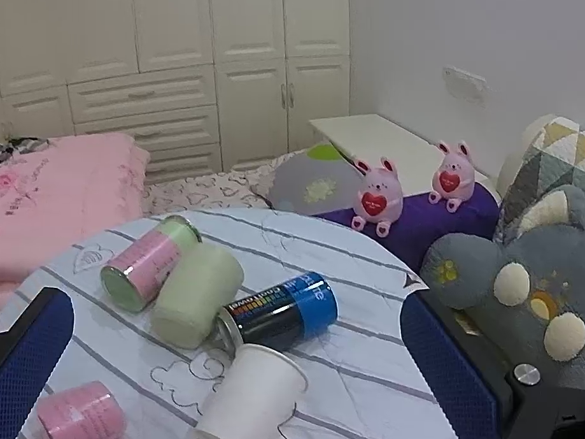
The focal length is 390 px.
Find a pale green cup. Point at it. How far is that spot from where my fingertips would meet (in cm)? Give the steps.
Where the fingertips would meet: at (238, 289), depth: about 12.9 cm
Pale green cup: at (204, 280), depth: about 40.4 cm
Ahead = object depth - fingertip depth = 40.4 - 12.9 = 27.5 cm
Right of the fingertips: about -3.3 cm
Down from the fingertips: about 6.9 cm
Straight-line distance = sqrt(ahead^2 + right^2 + down^2) = sqrt(27.5^2 + (-3.3)^2 + 6.9^2) = 28.5 cm
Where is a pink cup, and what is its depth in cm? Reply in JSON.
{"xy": [80, 418], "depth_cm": 25.4}
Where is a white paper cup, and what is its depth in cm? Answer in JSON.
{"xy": [260, 390], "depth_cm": 27.7}
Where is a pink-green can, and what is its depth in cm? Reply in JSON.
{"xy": [133, 278], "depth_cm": 42.3}
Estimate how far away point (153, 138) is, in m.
2.110
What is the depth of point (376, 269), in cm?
48.4
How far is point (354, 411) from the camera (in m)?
0.301
